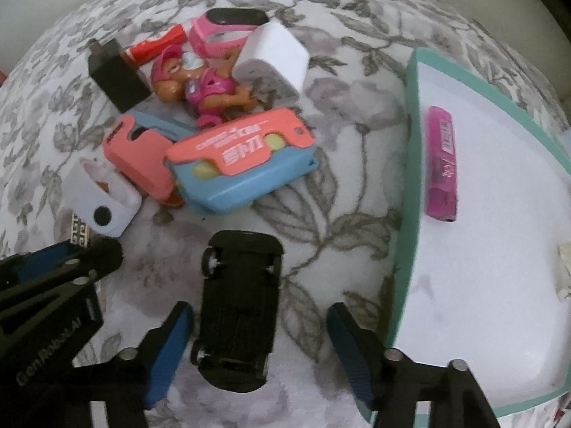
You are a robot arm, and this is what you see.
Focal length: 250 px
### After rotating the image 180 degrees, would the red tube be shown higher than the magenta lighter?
No.

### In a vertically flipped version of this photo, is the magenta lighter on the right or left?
Right.

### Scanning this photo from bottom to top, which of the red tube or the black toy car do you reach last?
The red tube.

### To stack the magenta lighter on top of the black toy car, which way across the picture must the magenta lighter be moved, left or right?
Left.

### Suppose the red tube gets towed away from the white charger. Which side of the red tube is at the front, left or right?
Left.

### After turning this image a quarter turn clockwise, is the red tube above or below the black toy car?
Above.

